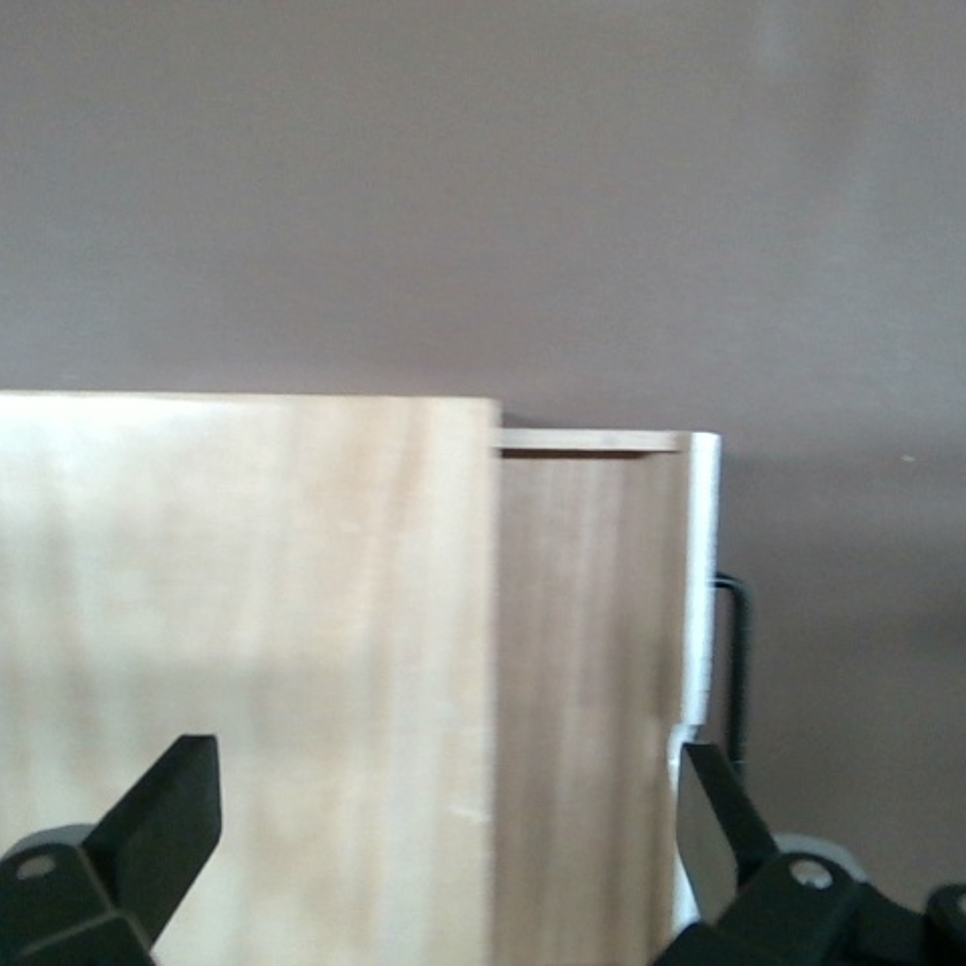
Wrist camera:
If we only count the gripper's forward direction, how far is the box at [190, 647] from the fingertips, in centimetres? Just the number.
17
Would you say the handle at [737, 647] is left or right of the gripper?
right
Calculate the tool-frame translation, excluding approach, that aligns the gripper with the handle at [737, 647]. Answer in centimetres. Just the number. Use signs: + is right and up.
18, -9
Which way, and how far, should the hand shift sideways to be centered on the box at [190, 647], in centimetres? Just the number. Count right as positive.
-12
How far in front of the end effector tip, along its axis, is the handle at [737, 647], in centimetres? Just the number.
39
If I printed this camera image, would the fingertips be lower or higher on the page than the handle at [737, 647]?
lower
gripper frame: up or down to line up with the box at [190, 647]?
down
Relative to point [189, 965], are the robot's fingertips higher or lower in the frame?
higher
